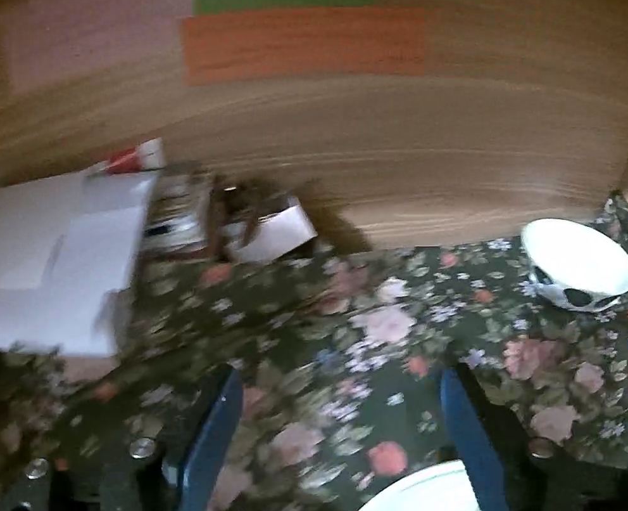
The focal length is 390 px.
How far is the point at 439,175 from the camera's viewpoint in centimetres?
38.8

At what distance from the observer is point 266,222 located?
0.319 meters

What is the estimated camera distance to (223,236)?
0.314 metres

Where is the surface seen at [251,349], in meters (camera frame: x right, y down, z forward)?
(-0.056, 0.082, 0.336)

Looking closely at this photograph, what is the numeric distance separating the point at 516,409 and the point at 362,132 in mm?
284

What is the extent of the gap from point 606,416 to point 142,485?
14.22 inches

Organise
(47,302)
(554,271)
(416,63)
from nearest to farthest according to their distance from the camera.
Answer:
(47,302), (416,63), (554,271)

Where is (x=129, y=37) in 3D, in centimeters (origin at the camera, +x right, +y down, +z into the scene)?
(-15.8, -18.2, 26.3)

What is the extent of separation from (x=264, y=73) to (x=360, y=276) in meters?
0.208

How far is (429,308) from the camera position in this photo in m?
0.371

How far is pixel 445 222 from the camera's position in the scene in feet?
1.401

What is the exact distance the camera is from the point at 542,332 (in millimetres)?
331

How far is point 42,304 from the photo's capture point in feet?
0.667

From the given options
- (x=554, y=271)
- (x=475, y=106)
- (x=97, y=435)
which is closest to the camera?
(x=97, y=435)

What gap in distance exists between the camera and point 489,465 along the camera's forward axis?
6.6 cm

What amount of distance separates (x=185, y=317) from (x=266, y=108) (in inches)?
7.48

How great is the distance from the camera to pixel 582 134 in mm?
361

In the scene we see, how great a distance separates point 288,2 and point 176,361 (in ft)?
1.037

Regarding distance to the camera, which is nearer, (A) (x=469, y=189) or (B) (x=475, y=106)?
(B) (x=475, y=106)

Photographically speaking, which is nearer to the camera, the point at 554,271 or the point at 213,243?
the point at 213,243

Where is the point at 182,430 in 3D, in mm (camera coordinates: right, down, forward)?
(-31, 40, 80)

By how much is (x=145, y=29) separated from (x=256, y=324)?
28.2 cm

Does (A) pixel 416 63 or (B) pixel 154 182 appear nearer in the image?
(B) pixel 154 182
